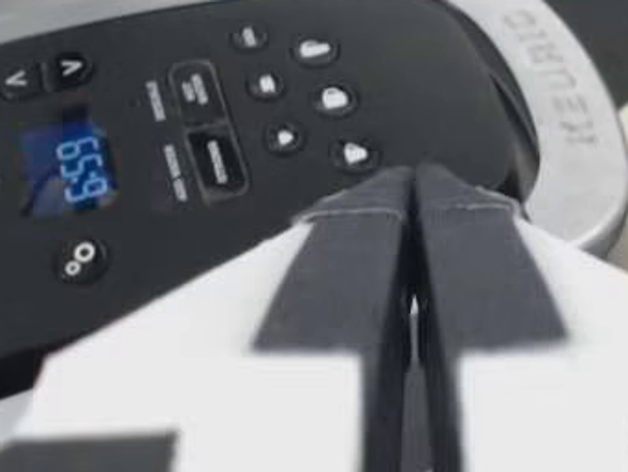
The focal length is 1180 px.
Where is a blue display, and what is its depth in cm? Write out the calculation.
Location: (69, 159)
Endpoints: (25, 171), (111, 162)
Size in pixels = √((111 - 25)² + (171 - 162)²) = 86 px
True size ≈ 1.8 cm
Depth = focal length · true size / size in pixels = 1180 · 1.8 / 86 = 24.7 cm
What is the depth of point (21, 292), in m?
0.23
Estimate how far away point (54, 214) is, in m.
0.24
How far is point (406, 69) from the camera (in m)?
0.27
